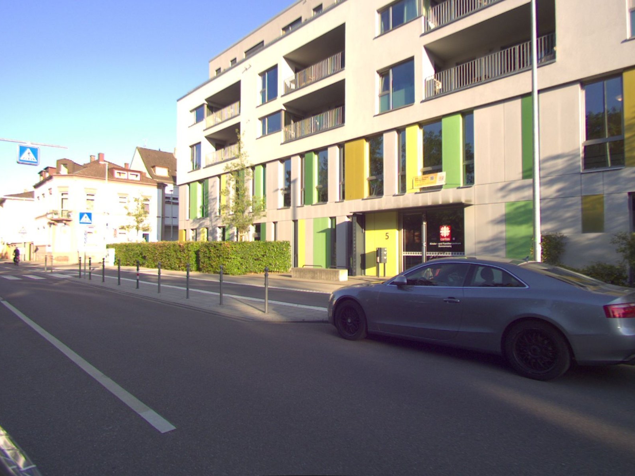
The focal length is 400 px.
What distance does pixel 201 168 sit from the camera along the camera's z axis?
30570 mm

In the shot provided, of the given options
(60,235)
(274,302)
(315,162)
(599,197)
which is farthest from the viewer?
(60,235)

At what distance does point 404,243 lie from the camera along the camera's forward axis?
59.2ft

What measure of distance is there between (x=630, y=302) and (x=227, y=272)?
59.4ft

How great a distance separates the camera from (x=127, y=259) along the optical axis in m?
30.2

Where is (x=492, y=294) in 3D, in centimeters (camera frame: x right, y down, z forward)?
(215, 67, 491)

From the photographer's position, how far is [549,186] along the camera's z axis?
1375cm

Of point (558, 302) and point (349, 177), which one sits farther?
point (349, 177)

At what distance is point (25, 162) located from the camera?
17.7 metres

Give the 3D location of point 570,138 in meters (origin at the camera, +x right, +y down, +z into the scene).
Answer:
(8.40, -3.22, 13.35)

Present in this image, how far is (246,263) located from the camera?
2067cm

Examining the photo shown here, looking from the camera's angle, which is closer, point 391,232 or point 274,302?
point 274,302

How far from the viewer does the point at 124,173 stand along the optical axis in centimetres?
5048

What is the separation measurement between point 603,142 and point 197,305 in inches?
533

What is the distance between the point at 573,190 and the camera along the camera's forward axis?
43.5ft

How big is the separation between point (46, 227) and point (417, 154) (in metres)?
46.0

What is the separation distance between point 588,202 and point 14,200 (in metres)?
84.1

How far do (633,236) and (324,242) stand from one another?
13904 mm

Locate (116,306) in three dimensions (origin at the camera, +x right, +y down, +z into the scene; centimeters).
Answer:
(-571, 188, 1111)

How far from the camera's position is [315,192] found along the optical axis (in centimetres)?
2215

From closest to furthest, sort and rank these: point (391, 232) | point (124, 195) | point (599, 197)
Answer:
point (599, 197) → point (391, 232) → point (124, 195)

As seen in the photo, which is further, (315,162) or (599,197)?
(315,162)

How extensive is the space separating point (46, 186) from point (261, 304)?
46.5 m
